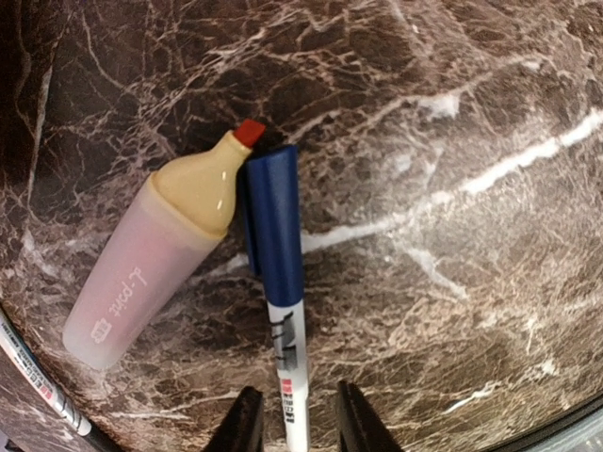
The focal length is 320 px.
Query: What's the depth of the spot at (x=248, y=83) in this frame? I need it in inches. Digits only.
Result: 2.8
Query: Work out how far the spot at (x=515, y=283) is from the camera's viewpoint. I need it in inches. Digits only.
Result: 3.8
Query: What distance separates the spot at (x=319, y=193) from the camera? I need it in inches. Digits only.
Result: 3.2
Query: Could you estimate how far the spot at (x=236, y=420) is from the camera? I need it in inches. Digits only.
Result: 2.8
